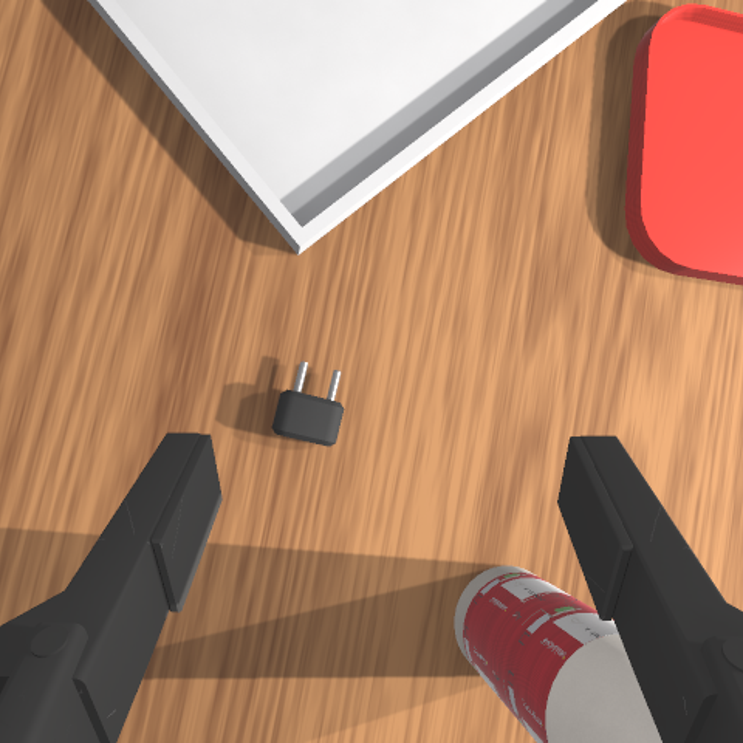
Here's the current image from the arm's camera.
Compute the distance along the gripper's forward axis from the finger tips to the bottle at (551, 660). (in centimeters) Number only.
5.1
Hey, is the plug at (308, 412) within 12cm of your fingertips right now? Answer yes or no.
No.
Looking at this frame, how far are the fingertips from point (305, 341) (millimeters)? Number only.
212
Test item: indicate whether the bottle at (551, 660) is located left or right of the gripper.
right
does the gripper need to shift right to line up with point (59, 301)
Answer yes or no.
No.
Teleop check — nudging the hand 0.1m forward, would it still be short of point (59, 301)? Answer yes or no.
Yes.
